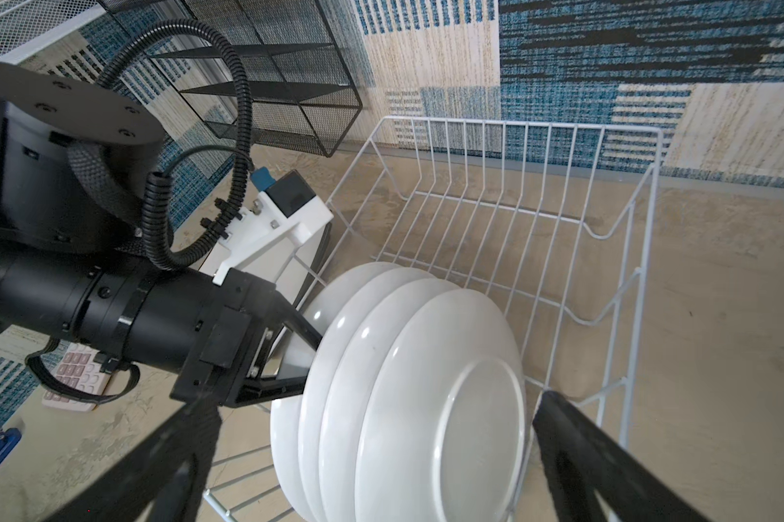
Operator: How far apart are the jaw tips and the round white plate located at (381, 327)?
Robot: 109 millimetres
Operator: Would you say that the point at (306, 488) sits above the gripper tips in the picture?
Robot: no
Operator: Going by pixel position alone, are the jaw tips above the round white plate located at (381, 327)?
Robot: no
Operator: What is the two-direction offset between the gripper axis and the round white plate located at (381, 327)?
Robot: right by 4 millimetres, down by 56 millimetres
